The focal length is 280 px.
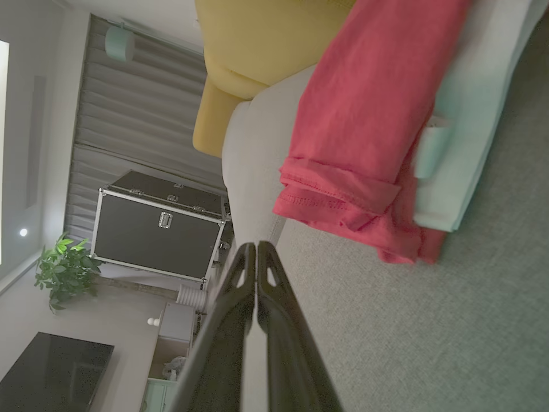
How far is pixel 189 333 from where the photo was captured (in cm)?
267.0

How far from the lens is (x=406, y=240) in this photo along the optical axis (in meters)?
0.149

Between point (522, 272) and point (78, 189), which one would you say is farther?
point (78, 189)

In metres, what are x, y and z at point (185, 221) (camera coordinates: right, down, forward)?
(-0.851, 0.145, 2.638)

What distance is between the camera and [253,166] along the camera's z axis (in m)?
0.812

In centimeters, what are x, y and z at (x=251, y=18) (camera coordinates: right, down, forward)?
(-5.0, -39.4, 61.5)

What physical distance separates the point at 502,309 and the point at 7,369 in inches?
128.57

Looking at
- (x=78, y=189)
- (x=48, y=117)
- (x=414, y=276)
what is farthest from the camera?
(x=78, y=189)

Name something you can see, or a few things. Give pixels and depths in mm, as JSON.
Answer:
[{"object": "plant", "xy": [65, 268], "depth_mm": 2768}, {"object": "garment", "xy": [374, 131], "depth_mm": 154}, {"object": "black case", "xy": [155, 226], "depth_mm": 2594}]

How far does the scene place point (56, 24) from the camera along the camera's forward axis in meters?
2.791

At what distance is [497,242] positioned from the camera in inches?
5.19

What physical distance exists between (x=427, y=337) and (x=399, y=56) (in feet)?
0.475

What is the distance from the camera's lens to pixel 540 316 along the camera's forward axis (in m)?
0.109

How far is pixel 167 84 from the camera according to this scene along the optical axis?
3.272 metres

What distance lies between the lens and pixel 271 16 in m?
0.568

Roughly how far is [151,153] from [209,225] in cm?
143.8

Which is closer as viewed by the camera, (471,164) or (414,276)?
(471,164)

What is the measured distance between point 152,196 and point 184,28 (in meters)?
1.447
